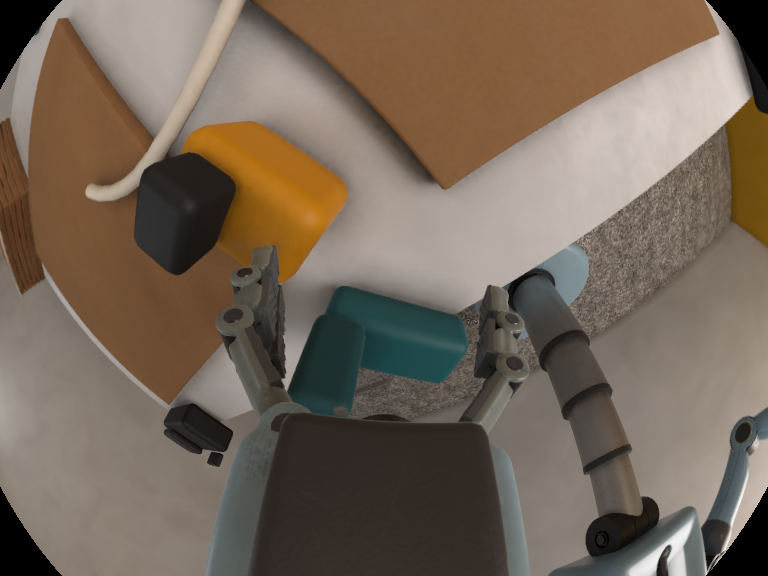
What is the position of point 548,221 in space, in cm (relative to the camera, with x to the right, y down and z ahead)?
(17.2, -6.9, 22.9)

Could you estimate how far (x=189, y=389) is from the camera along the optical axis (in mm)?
542

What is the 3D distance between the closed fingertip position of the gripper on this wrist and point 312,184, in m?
0.09

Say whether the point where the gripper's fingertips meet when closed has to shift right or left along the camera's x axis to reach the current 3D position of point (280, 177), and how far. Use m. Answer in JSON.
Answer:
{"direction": "left", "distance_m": 0.065}

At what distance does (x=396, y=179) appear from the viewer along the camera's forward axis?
0.22 metres

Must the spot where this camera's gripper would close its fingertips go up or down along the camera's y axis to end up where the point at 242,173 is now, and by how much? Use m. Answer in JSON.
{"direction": "up", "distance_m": 0.071}

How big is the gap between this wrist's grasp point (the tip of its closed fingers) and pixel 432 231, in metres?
0.13

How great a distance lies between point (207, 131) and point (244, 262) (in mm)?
99

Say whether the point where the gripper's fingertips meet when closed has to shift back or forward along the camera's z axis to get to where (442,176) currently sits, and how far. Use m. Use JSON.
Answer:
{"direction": "forward", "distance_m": 0.050}

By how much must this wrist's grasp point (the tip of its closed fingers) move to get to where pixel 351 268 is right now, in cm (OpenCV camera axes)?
(-3.5, -2.1, 13.7)

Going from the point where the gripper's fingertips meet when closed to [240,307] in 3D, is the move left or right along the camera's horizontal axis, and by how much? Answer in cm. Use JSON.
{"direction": "left", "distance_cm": 5.2}

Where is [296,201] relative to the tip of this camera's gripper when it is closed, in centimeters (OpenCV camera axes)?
(-5.3, -5.3, 0.2)

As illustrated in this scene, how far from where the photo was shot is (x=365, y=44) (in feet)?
0.45

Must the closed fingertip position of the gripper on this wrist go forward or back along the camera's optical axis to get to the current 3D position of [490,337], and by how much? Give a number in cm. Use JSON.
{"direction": "back", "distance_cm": 4.0}

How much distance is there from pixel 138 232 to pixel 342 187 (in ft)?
0.52

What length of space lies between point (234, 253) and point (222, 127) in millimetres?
94

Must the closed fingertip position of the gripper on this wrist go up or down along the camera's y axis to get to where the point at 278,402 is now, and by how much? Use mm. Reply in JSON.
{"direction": "down", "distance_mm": 32}

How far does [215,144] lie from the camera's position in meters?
0.13

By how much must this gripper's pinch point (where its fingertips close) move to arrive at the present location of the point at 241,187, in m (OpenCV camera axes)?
(-0.088, -0.063, -0.009)

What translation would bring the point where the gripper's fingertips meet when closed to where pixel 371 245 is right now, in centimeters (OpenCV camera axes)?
(-1.2, -4.4, 11.9)
